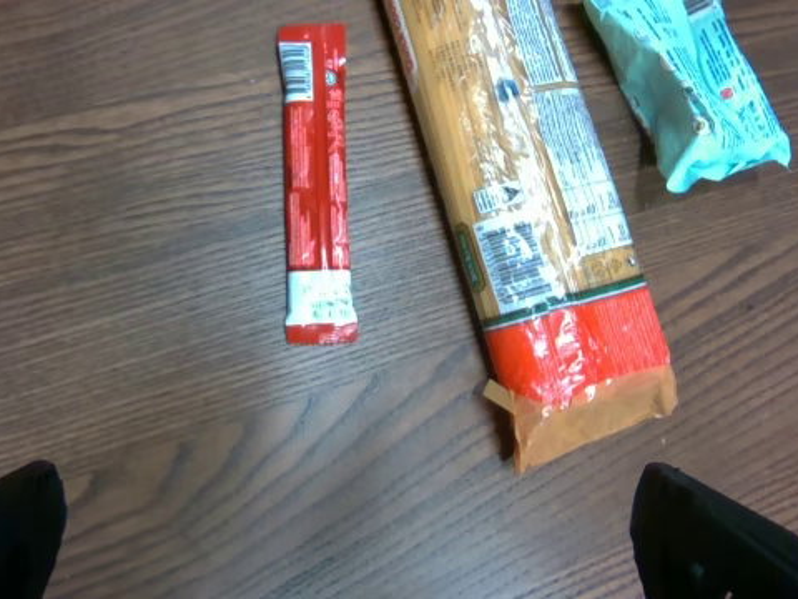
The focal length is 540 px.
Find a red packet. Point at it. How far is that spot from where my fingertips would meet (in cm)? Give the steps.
Where the fingertips would meet: at (335, 492), depth ≈ 9.5 cm
Red packet: at (315, 183), depth ≈ 25.5 cm
Forward = object depth - fingertip depth = 25.5 - 9.5 = 16.0 cm
Right of the fingertips ≈ -1.1 cm
Down from the fingertips ≈ -8.9 cm
Total distance = √(forward² + right² + down²) = √(16.0² + (-1.1)² + (-8.9)²) = 18.3 cm
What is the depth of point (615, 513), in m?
0.27
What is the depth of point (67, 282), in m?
0.24
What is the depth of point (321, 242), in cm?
25.3
